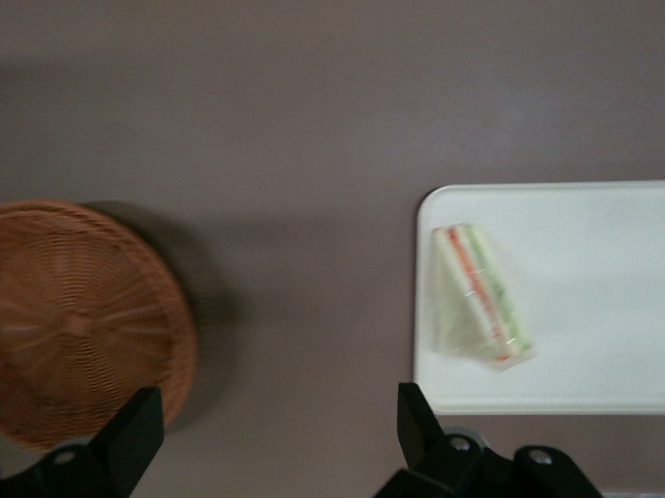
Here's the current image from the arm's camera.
**Question:** please estimate depth for the tray seen at (593, 302)
Use cm. Digits only.
**Answer:** 44.7

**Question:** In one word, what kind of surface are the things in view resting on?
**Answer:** Table

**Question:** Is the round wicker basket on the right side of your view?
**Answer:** No, it's on the left

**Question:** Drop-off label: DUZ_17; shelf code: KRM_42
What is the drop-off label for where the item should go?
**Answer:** The drop-off label is DUZ_17.

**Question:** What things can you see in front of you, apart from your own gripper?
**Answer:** A wicker basket, a white tray and a wrapped sandwich

